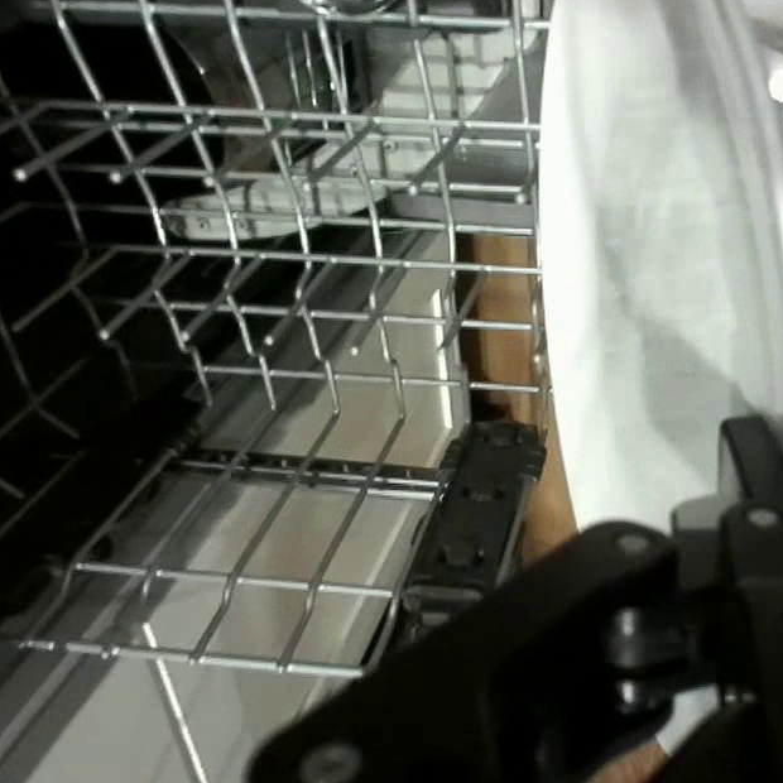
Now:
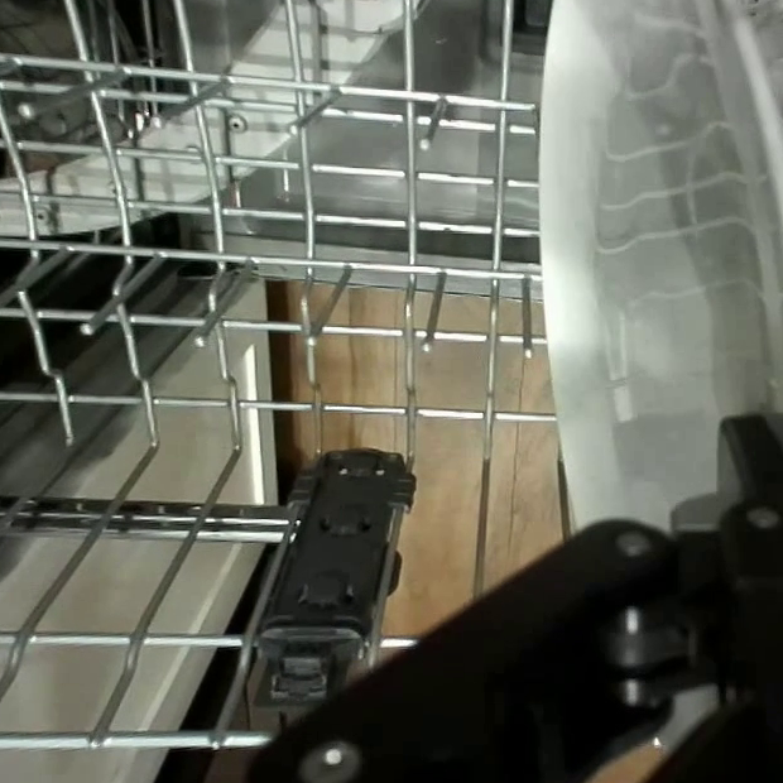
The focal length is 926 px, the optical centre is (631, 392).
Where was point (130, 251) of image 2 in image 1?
[309, 258]
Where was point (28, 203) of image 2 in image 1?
[229, 220]
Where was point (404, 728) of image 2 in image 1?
on the gripper
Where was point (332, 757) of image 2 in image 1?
on the gripper
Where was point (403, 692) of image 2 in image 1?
on the gripper
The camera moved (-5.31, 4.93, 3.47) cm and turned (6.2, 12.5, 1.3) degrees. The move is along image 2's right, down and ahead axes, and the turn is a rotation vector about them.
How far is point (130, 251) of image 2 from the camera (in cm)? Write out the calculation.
In image 1: (309, 258)
Lens distortion: small
With the camera's turn undone = (309, 258) rotated by (-6.2, -12.5, -1.3) degrees = (62, 361)
Disparity in y = 361 − 251 = 110 px
Pixels from centre = 361 − 392 = -31 px
Depth = (focal length × move down − pixels from centre × move ahead) ÷ disparity = (926 × 4.93 − (-31) × 3.47) ÷ 110 = (4565.18 − (-107.57)) ÷ 110 = 4672.75 ÷ 110 = 42.5 cm
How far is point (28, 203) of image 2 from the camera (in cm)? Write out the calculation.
In image 1: (229, 220)
Lens distortion: small
With the camera's turn undone = (229, 220) rotated by (-6.2, -12.5, -1.3) degrees = (-36, 319)
Disparity in y = 319 − 203 = 116 px
Pixels from centre = 319 − 392 = -73 px
Depth = (focal length × move down − pixels from centre × move ahead) ÷ disparity = (926 × 4.93 − (-73) × 3.47) ÷ 116 = (4565.18 − (-253.31)) ÷ 116 = 4818.49 ÷ 116 = 41.5 cm
